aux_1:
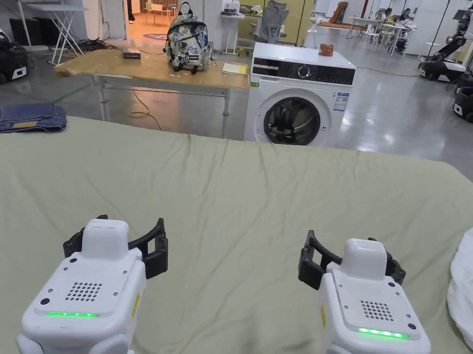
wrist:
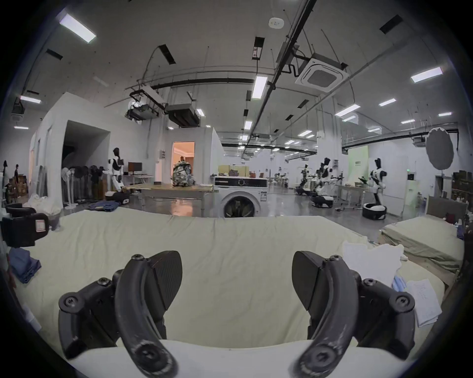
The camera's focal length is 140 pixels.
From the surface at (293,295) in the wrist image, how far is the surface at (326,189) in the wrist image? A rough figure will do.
approximately 4.8 m
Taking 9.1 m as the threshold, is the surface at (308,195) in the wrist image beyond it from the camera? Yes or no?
no
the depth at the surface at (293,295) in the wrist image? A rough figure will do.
approximately 0.3 m
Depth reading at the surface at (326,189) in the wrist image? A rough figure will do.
approximately 4.1 m
